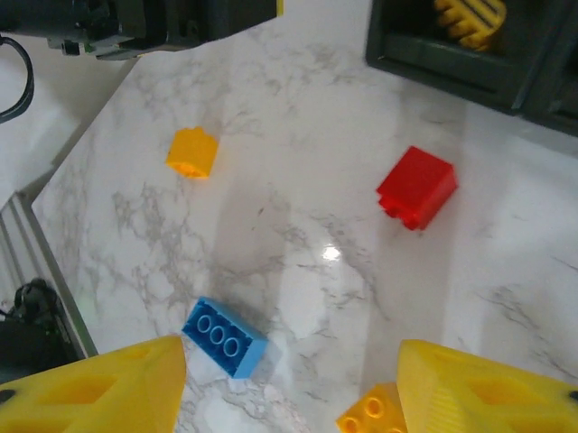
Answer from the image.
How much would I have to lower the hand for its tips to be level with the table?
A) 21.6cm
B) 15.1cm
B)

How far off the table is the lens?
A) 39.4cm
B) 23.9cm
B)

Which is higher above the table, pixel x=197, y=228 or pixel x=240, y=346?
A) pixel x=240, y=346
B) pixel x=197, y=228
A)

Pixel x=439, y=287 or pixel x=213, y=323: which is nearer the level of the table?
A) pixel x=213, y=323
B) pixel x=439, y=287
B)

